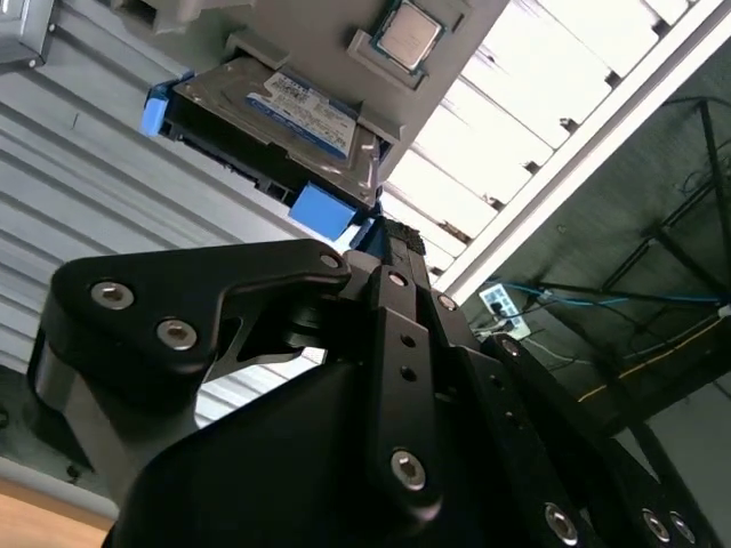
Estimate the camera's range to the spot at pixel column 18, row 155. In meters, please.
0.372
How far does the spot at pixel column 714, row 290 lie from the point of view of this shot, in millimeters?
1056
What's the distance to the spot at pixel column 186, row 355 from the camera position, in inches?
2.7
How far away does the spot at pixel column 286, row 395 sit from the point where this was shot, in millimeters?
76
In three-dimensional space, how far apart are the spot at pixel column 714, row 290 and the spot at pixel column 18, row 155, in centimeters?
131.4
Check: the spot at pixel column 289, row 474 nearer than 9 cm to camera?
yes
